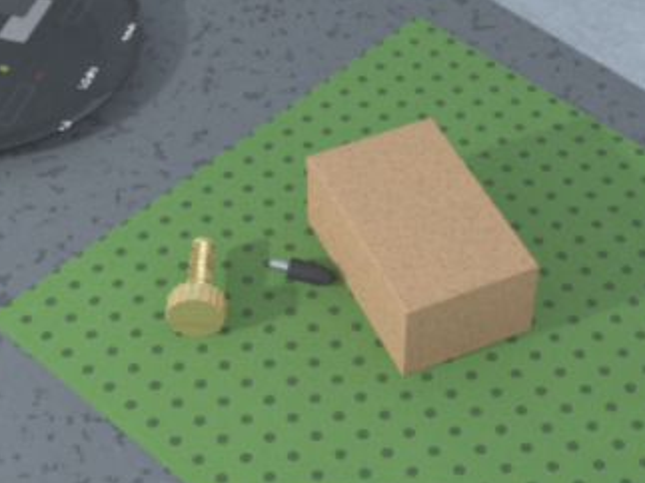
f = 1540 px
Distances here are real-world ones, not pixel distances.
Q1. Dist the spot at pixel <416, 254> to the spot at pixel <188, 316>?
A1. 11.6 centimetres

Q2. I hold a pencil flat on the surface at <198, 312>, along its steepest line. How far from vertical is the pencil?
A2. 1 deg

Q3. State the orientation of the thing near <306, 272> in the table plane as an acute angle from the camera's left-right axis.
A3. 19 deg

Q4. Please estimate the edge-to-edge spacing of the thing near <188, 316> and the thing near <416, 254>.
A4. 5.5 centimetres

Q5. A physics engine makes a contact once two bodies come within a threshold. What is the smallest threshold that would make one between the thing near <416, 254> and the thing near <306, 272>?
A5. 0.4 centimetres

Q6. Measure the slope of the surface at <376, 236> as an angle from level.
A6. 0 deg

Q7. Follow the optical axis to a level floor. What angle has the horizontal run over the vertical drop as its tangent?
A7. 42 deg

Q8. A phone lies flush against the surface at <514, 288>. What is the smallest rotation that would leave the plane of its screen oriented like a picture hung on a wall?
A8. 0 deg

